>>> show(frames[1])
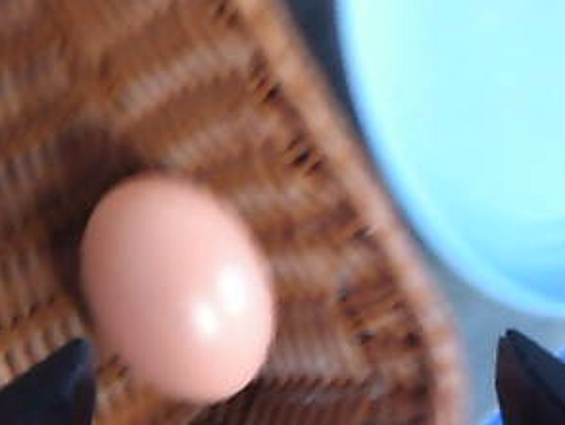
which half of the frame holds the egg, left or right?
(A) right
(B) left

B

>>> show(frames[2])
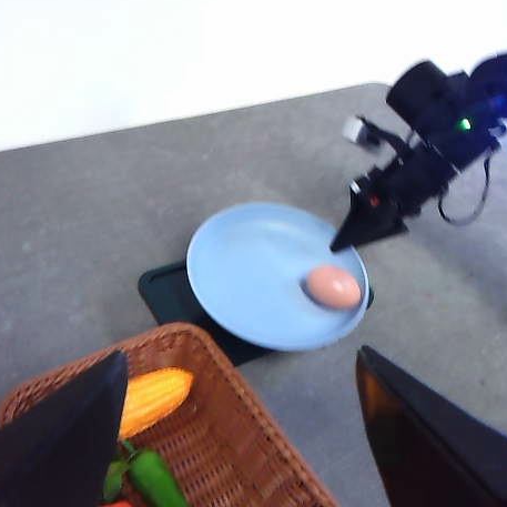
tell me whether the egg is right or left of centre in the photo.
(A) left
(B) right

B

